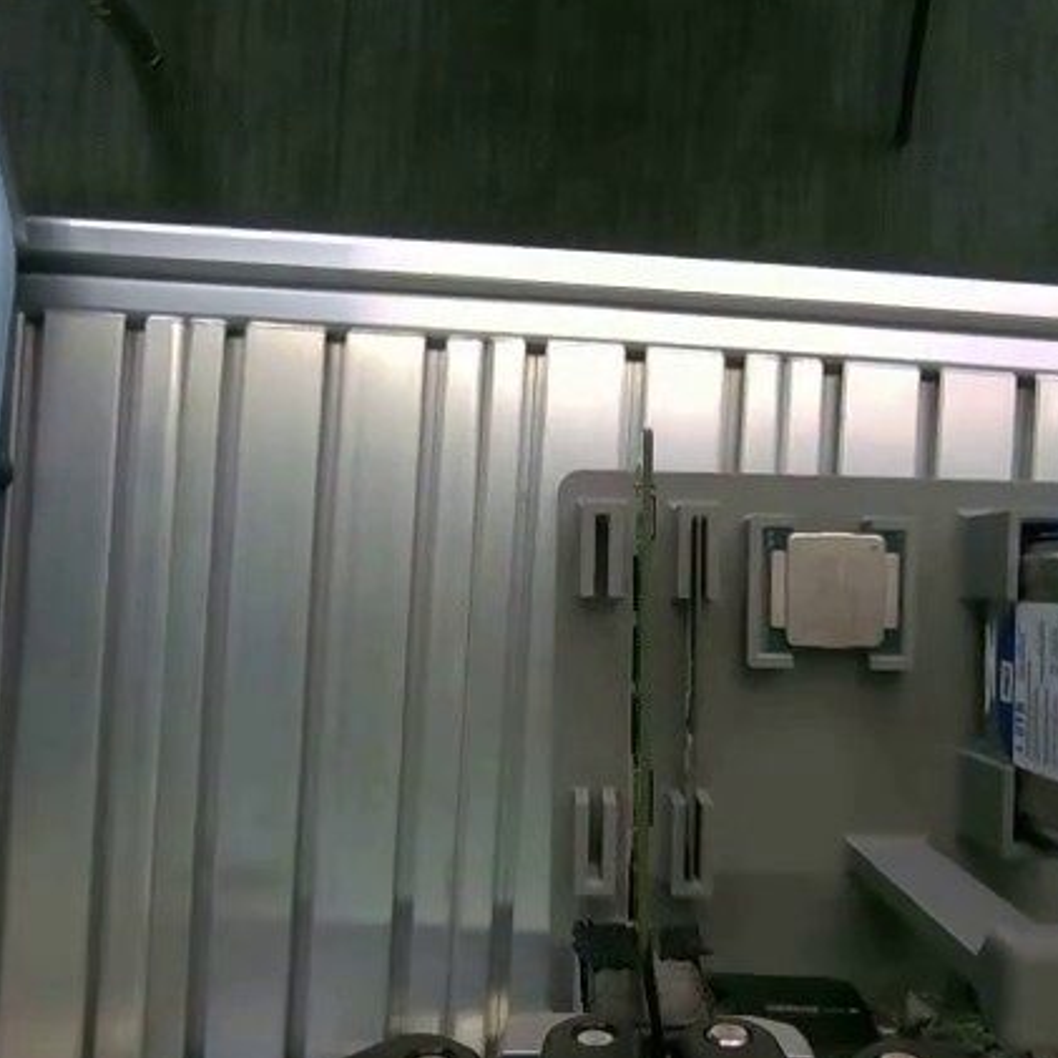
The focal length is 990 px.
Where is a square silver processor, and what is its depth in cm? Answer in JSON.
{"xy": [835, 579], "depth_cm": 37.6}
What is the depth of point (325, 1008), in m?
0.387
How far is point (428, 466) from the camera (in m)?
0.396
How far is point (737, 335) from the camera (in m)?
0.397
